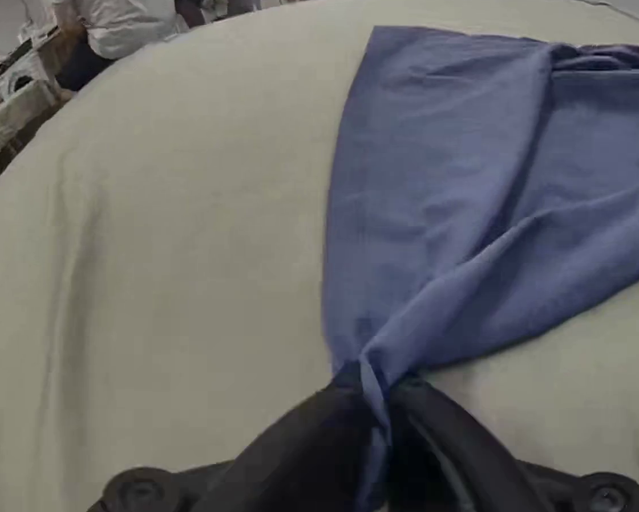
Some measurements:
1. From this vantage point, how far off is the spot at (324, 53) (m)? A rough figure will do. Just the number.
0.35
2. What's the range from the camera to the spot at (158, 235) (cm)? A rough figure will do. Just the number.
20
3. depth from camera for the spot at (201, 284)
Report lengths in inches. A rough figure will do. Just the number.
7
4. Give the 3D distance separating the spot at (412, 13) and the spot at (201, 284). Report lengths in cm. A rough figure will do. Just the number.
56
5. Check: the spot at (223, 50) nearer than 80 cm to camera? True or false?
True.
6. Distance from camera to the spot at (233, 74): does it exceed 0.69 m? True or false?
False.
